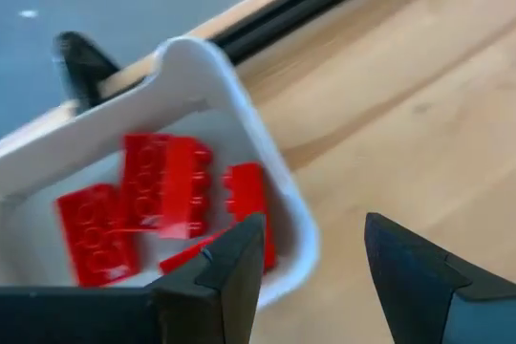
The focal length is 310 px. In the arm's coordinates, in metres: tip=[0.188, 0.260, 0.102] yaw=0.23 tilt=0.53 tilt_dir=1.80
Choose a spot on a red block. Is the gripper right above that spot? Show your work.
Red block: pixel (101, 247)
Going straight down, the gripper lands at: (313, 229)
Offset right in the picture ≈ -0.134 m
Offset up in the picture ≈ -0.011 m
Picture right, in the arm's axes = (cos(yaw), sin(yaw)) = (cos(0.23), sin(0.23)) = (0.974, 0.228)
Picture up, in the arm's axes = (-sin(yaw), cos(yaw)) = (-0.228, 0.974)
Move = offset right × picture right + offset up × picture up = -0.134 × (0.974, 0.228) + (-0.011) × (-0.228, 0.974) = (-0.128, -0.041) m
Goal = tip + move = (0.188, 0.260) + (-0.128, -0.041) = (0.060, 0.219) m
Length of the move = √((-0.128)² + (-0.041)²) = 0.134 m
Lined up (within 0.02 m)? 0.134 ≥ 0.02, so no
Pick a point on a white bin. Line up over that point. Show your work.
White bin: pixel (190, 101)
Going straight down, the gripper lands at: (313, 229)
Offset right in the picture ≈ -0.081 m
Offset up in the picture ≈ 0.089 m
Picture right, in the arm's axes = (cos(yaw), sin(yaw)) = (cos(0.23), sin(0.23)) = (0.974, 0.228)
Picture up, in the arm's axes = (-sin(yaw), cos(yaw)) = (-0.228, 0.974)
Move = offset right × picture right + offset up × picture up = -0.081 × (0.974, 0.228) + 0.089 × (-0.228, 0.974) = (-0.099, 0.068) m
Goal = tip + move = (0.188, 0.260) + (-0.099, 0.068) = (0.089, 0.328) m
Length of the move = √((-0.099)² + 0.068²) = 0.120 m
Lined up before the move (within 0.02 m)? 0.120 ≥ 0.02, so no
